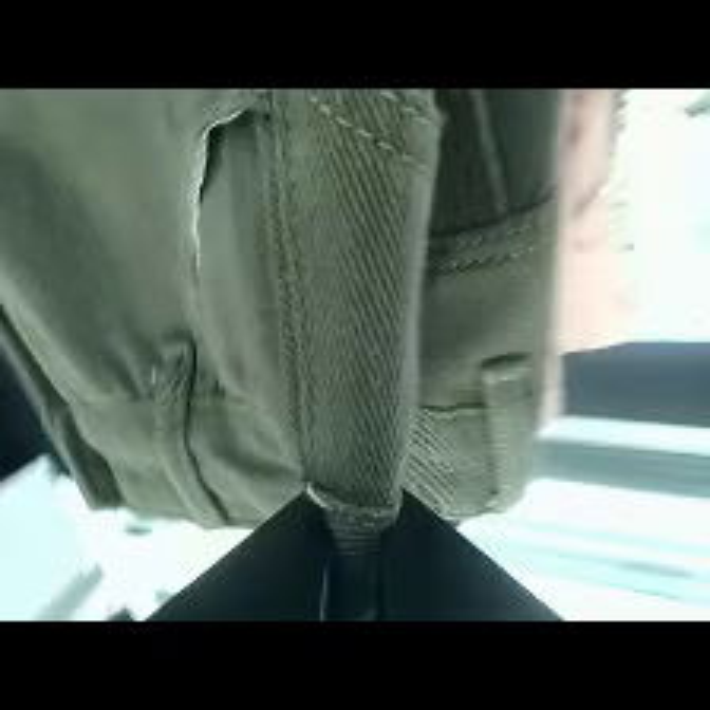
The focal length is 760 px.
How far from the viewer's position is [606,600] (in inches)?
13.44

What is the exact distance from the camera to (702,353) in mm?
243

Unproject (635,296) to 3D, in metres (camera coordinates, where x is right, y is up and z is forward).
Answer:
(0.093, 0.022, 0.233)

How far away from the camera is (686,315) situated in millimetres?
235

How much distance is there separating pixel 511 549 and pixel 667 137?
0.210 meters

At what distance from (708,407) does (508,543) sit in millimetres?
126

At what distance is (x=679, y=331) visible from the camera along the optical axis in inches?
9.46

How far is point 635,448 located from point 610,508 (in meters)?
0.037

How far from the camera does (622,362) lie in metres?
0.261

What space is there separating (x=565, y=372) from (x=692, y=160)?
9.4 cm

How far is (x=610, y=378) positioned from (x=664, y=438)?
31 millimetres

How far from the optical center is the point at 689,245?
21.7 centimetres

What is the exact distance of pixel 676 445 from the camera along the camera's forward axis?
10.70 inches

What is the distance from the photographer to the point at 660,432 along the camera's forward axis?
0.272 meters

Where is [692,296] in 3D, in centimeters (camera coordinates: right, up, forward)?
(10.9, 2.1, 22.9)

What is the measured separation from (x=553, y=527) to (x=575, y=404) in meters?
0.074

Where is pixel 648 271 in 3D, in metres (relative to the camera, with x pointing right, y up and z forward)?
(0.094, 0.029, 0.226)

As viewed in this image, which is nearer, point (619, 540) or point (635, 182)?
point (635, 182)

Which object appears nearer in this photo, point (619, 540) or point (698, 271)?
point (698, 271)

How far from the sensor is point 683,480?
0.918 feet
